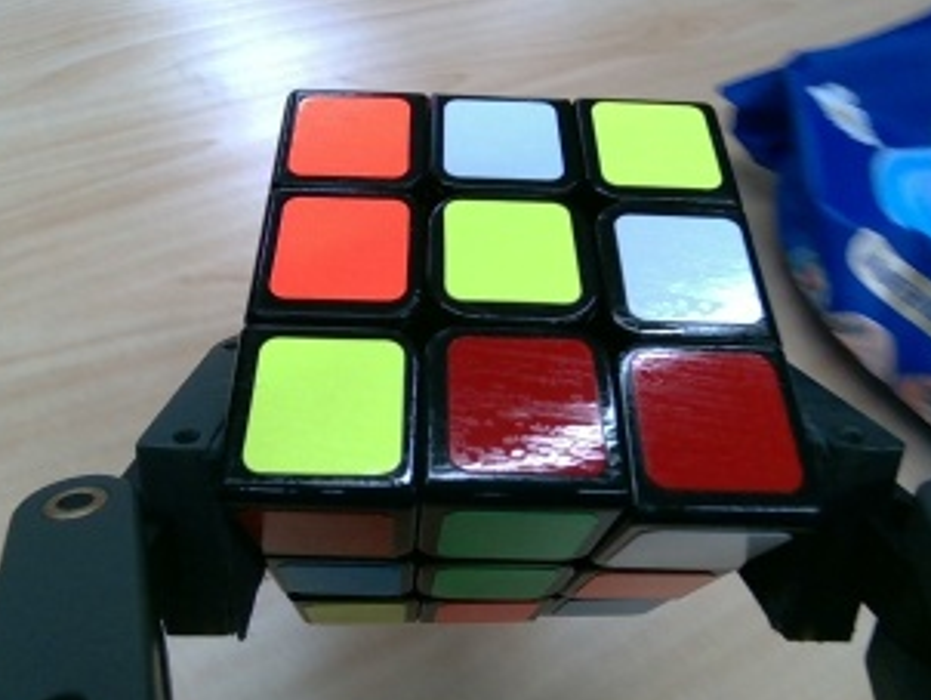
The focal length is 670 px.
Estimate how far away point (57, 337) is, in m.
0.18
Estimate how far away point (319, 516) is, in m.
0.07
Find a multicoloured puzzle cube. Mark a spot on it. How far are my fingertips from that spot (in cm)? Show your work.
Where the fingertips would meet: pixel (471, 375), depth ≈ 11.2 cm
Multicoloured puzzle cube: pixel (516, 433), depth ≈ 6.9 cm
Ahead = object depth − fingertip depth = 6.9 − 11.2 = -4.3 cm
Right of the fingertips ≈ 0.1 cm
Down from the fingertips ≈ 0.5 cm
Total distance = √(ahead² + right² + down²) = √((-4.3)² + 0.1² + 0.5²) = 4.3 cm
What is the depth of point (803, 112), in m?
0.18
